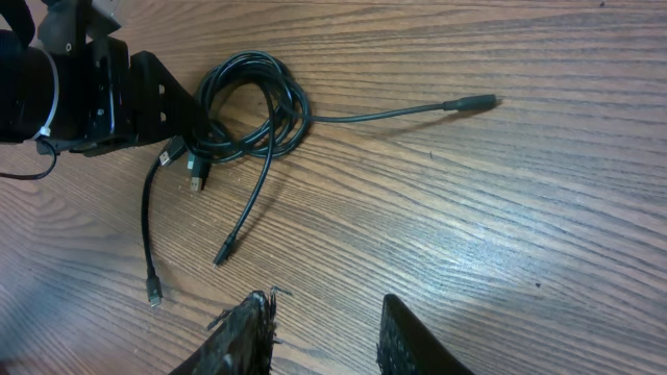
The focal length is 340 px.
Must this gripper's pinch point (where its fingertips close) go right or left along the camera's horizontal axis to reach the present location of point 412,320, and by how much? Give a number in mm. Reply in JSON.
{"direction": "right", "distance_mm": 19}

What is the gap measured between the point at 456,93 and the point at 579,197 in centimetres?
10.6

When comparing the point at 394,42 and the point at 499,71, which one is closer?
the point at 499,71

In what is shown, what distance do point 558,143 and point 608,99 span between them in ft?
0.131

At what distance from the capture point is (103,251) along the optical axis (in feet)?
1.167

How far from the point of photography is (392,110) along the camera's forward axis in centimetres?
26.3

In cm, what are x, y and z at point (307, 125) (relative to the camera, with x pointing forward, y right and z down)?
(29.3, -2.0, -5.2)

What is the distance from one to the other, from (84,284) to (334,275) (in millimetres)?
284

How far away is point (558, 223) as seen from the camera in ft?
0.667

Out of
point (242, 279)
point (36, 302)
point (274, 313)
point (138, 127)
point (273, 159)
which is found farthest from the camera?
point (36, 302)

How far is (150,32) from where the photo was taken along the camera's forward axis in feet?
1.424

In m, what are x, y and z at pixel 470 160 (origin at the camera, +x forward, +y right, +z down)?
(0.234, 0.097, -0.017)

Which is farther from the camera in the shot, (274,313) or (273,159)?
(273,159)

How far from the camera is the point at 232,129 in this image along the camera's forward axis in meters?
0.329

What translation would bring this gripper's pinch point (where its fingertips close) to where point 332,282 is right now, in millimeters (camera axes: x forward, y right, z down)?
(154, 2, 37)

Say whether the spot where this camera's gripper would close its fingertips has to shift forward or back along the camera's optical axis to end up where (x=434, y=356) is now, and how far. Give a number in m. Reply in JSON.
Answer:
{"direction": "back", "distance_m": 0.034}

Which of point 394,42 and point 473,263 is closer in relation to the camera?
point 473,263

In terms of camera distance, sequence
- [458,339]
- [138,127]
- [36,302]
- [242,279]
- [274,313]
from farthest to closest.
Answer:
1. [36,302]
2. [242,279]
3. [274,313]
4. [138,127]
5. [458,339]

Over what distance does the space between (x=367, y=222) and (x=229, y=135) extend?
15.9 centimetres

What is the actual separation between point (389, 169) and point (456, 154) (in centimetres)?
4.9

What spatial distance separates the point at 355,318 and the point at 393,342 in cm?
16.9

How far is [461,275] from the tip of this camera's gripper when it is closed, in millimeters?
150

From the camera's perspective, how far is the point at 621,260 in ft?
0.612

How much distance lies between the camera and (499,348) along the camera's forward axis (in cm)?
19.8

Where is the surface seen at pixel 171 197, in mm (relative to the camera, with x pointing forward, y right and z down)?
(338, -160, 12)

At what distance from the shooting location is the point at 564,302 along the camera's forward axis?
0.192m

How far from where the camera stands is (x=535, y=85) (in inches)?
9.05
